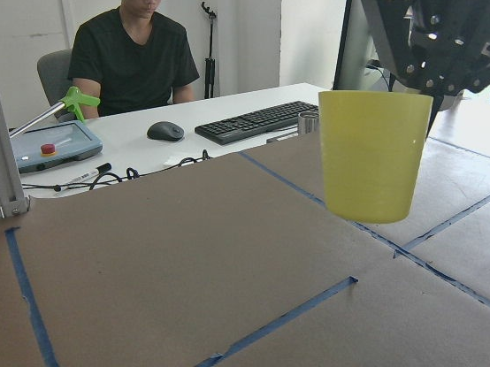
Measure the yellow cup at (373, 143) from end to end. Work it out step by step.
Actual size: about 8.4 cm
Opposite edges: (369, 222), (376, 92)
Apparent size = sqrt((376 - 369)^2 + (222 - 92)^2) = 130 px
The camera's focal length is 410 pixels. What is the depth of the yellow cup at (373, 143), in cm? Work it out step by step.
Depth = focal length * actual size / apparent size = 410 * 8.4 / 130 = 26.5 cm
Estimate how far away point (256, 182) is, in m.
0.706
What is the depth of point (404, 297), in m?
0.456
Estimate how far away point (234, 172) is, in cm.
74.4
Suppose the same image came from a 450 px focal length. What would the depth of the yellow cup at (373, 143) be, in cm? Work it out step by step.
Depth = focal length * actual size / apparent size = 450 * 8.4 / 130 = 29.1 cm
